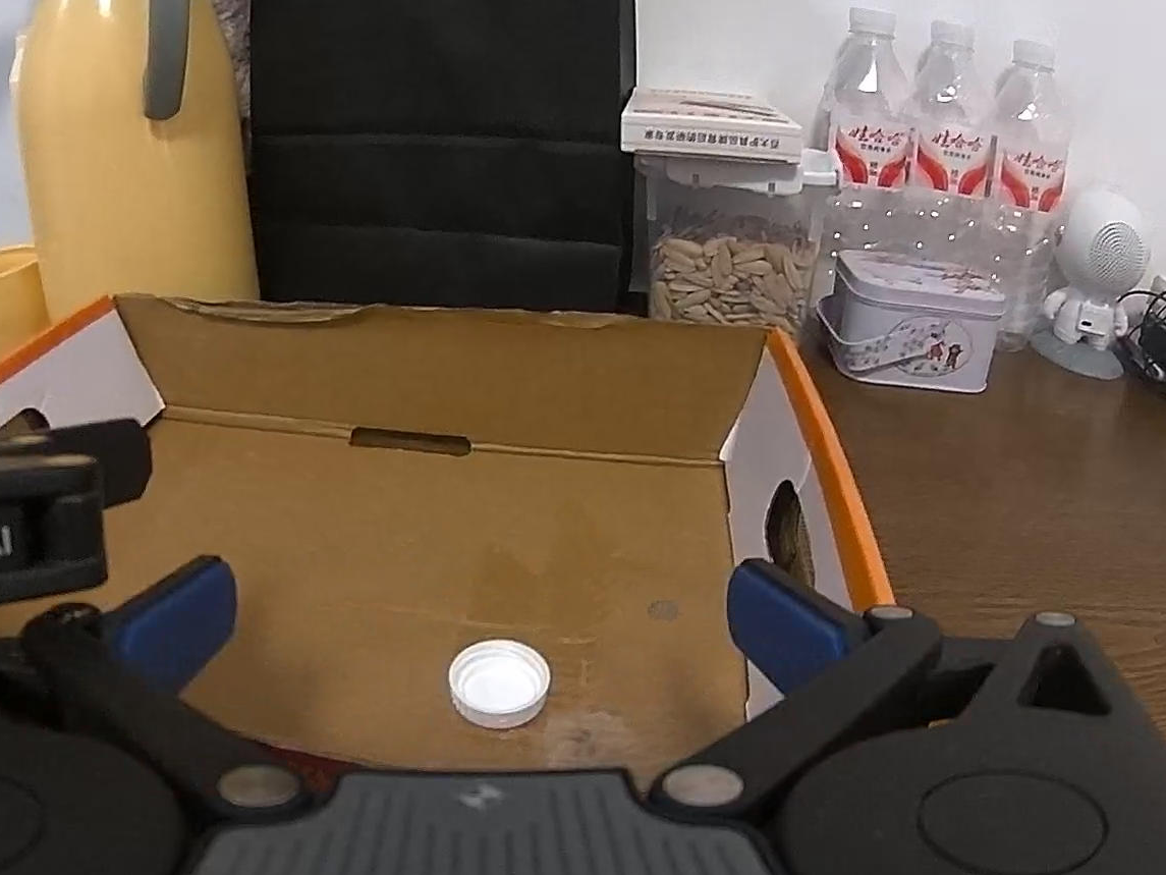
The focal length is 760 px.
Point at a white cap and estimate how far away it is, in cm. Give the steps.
Location: (496, 681)
Edges: (449, 684), (549, 684)
Span in pixels = 549 - 449 = 100 px
True span ≈ 3.1 cm
Distance = focal length × true span / span in pixels = 760 × 3.1 / 100 = 23.6 cm
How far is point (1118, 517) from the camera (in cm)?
28.2
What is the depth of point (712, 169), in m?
0.393
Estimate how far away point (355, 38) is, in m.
0.450
